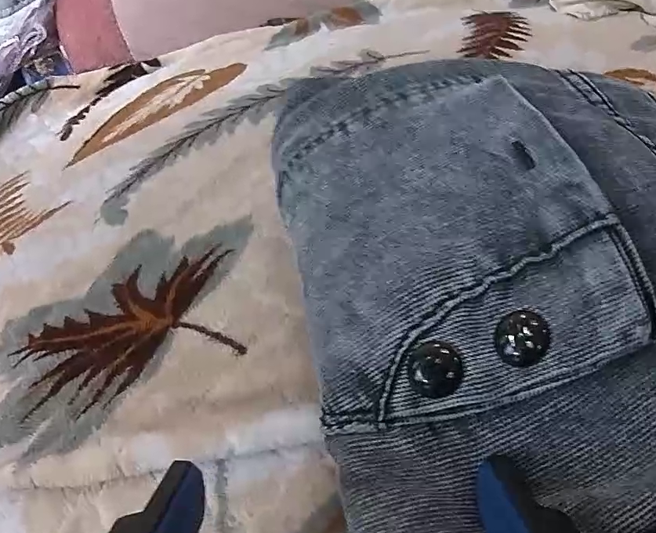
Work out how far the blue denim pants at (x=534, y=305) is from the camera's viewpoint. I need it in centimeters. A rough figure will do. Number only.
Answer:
11
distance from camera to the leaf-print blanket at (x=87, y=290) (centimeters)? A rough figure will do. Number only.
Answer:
23
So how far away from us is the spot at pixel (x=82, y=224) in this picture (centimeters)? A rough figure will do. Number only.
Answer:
28
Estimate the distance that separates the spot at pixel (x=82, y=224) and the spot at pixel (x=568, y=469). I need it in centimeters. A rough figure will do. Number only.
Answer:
30
